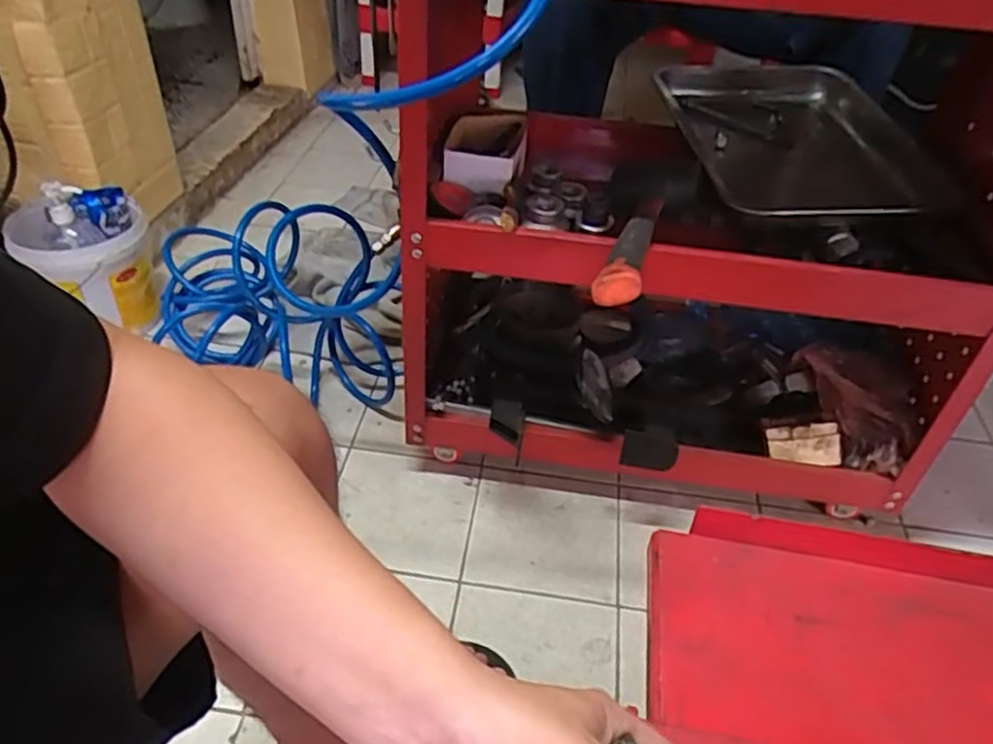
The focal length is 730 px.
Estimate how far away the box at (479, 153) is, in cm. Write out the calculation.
Edges: (442, 153), (524, 153)
Physical size ≈ 10.8 cm
Apparent size = 524 − 442 = 82 px
Distance from the camera = focal length × physical size ÷ apparent size = 730 × 10.8 ÷ 82 = 96.1 cm
